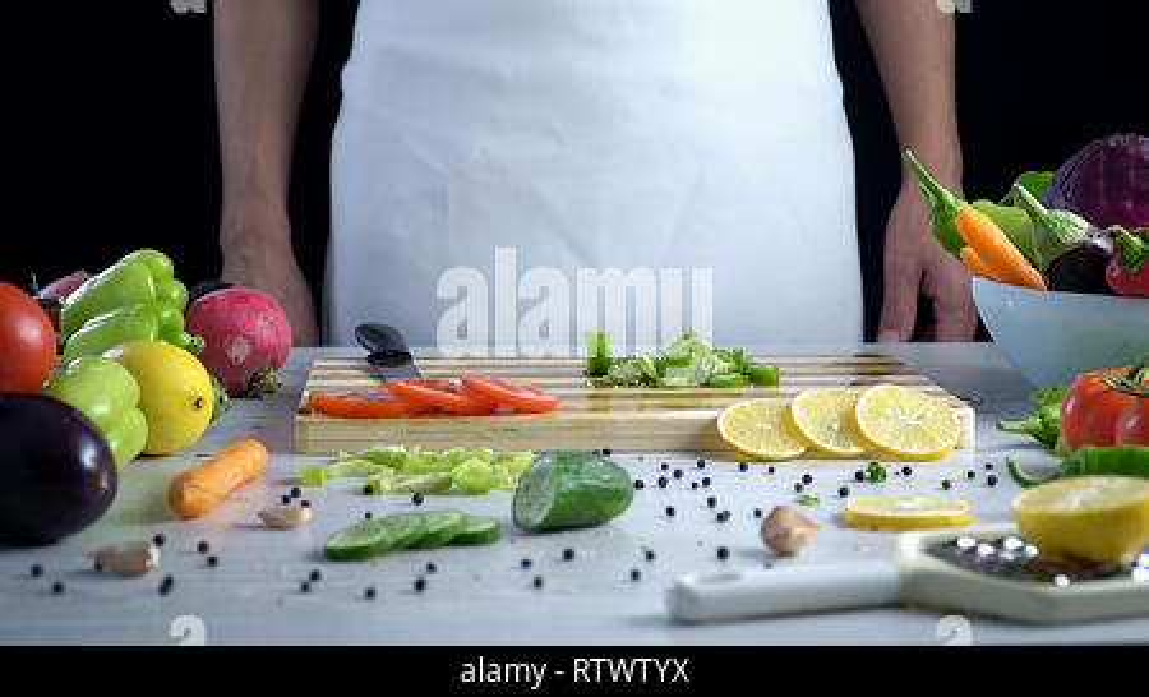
### How long would the lemon slice at (905, 511) be if I held it up to a ruler?
Around 0.07 m.

### How far from the whole lemon at (169, 394) is the lemon slice at (905, 511)?
Around 0.44 m.

